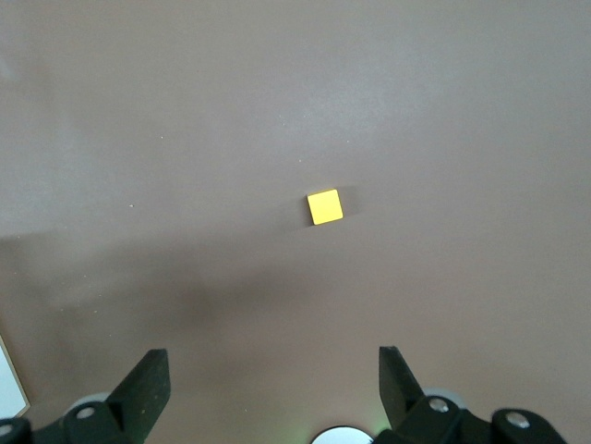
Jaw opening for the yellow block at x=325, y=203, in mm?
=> 51 millimetres
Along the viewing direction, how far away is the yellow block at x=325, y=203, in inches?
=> 23.9 inches
